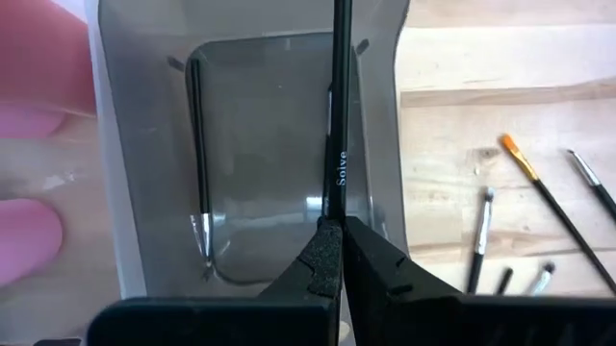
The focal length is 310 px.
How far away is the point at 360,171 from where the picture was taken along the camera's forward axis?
0.231 m

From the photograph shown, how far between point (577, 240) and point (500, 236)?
64mm

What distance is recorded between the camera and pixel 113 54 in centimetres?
14.1

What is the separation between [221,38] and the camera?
0.214 meters

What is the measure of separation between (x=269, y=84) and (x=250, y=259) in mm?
130

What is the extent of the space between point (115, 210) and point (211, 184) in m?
0.085

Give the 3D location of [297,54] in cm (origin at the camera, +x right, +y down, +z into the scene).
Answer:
(-0.9, -8.5, 21.9)

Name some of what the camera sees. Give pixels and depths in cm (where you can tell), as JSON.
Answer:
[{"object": "thin black paintbrush", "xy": [339, 96], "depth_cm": 10.7}, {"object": "clear grey bin", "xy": [274, 125]}]

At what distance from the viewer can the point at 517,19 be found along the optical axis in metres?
0.225

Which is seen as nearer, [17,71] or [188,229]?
[17,71]

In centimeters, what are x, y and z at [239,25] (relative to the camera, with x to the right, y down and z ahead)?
(-4.9, -10.4, 21.4)

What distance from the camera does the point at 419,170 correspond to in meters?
0.234

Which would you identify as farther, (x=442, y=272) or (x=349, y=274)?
(x=442, y=272)

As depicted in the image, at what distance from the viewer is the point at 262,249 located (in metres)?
0.233

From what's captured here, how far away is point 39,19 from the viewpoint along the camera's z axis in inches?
5.01

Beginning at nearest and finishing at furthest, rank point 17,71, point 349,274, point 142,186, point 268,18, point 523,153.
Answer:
point 349,274
point 17,71
point 142,186
point 268,18
point 523,153

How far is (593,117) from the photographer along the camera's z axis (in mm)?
238

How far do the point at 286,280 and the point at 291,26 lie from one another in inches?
7.76
